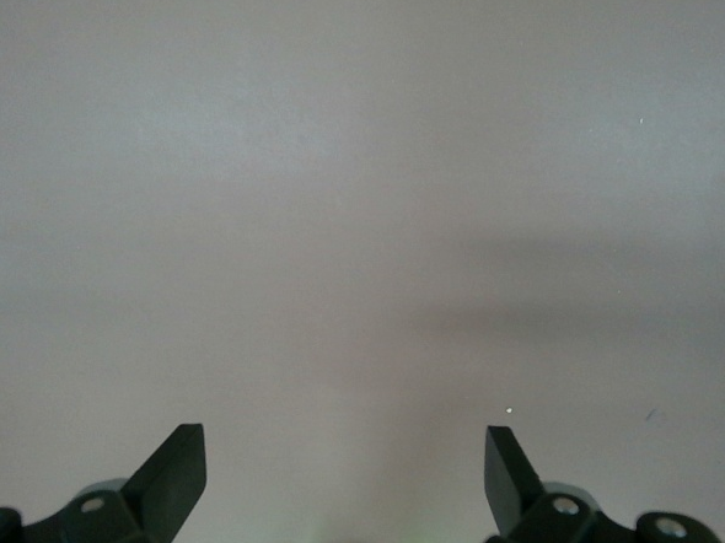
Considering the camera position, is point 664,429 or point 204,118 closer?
point 204,118

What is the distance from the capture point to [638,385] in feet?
1.987

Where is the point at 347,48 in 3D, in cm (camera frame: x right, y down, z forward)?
(-1.7, -25.6, 54.7)

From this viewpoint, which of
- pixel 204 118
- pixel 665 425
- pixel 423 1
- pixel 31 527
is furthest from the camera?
pixel 665 425

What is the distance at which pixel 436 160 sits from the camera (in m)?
0.565

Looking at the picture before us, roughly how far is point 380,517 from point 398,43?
0.615 metres

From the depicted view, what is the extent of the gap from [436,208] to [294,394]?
0.997ft

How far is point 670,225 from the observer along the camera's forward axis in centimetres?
56.7

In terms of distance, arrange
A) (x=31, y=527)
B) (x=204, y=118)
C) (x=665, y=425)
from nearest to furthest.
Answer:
(x=31, y=527)
(x=204, y=118)
(x=665, y=425)

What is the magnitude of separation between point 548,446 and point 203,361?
0.472m

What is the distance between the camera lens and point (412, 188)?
57.2cm

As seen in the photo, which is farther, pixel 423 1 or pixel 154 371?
pixel 154 371

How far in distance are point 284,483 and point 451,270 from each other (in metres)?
0.370

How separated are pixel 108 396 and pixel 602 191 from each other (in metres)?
0.686

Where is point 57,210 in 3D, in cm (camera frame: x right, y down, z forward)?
(-38.0, -7.5, 59.8)

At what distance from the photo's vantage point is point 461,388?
617 millimetres

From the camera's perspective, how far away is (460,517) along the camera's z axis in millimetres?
652

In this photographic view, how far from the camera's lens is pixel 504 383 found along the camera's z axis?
61.3 cm

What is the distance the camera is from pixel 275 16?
0.544m

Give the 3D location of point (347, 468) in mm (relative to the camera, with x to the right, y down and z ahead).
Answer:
(-21, 269, 645)

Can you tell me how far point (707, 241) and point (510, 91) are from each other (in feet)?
1.001

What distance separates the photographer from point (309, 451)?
2.110 ft

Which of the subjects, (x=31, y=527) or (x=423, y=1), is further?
(x=423, y=1)
